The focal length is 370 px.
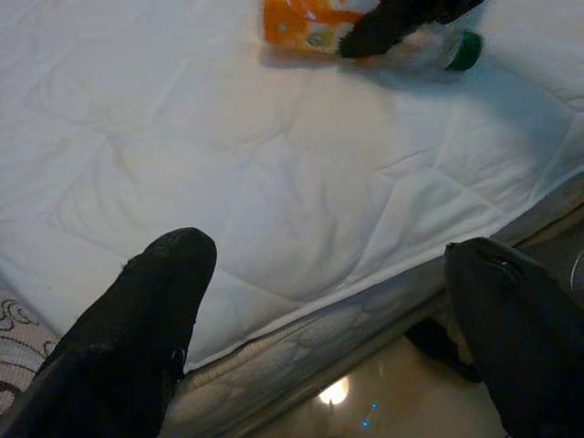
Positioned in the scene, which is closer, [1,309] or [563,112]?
[1,309]

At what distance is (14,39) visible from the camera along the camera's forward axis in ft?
1.218

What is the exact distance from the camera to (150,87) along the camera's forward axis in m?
0.331

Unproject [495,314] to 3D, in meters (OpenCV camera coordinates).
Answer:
(0.042, 0.020, 0.077)

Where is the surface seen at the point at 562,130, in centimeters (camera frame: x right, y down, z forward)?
(23.3, -7.8, 32.3)

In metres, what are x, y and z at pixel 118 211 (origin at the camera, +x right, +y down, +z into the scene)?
(-0.133, -0.006, 0.279)

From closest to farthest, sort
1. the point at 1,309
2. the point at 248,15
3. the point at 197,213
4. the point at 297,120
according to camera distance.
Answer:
the point at 1,309
the point at 197,213
the point at 297,120
the point at 248,15

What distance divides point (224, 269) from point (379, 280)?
12.2cm

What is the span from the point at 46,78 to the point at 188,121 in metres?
0.153

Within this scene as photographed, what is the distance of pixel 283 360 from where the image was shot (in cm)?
33.0

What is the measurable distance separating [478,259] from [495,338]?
0.059 ft

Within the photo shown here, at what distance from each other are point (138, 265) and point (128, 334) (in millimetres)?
20

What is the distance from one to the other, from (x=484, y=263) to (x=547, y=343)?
0.022 m

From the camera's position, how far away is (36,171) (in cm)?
29.8

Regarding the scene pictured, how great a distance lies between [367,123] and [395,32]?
0.071 meters

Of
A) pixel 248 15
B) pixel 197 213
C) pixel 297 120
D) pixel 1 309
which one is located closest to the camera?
pixel 1 309

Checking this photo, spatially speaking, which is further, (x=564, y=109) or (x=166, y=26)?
(x=166, y=26)

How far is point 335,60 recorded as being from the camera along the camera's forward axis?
32.9 cm

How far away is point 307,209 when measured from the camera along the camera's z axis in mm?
284

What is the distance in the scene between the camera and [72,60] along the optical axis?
1.156ft

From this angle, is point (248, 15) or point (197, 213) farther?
point (248, 15)

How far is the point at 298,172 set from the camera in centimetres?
29.1

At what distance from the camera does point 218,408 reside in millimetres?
329
